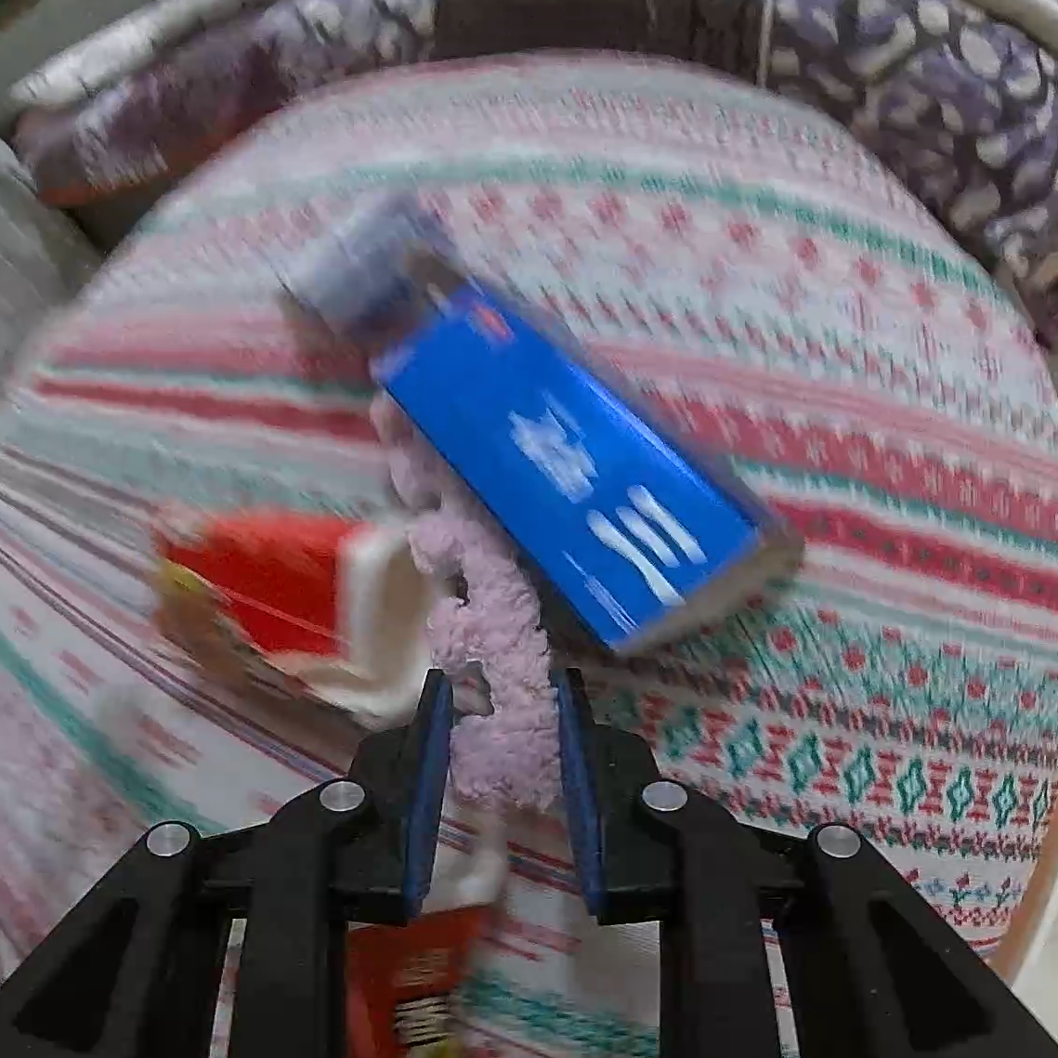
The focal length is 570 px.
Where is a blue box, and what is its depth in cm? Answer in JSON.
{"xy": [573, 472], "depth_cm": 13.0}
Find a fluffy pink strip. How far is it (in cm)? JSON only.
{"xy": [499, 667], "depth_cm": 13.0}
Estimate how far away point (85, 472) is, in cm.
25.0
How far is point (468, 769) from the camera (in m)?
0.124
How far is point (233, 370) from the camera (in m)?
0.244
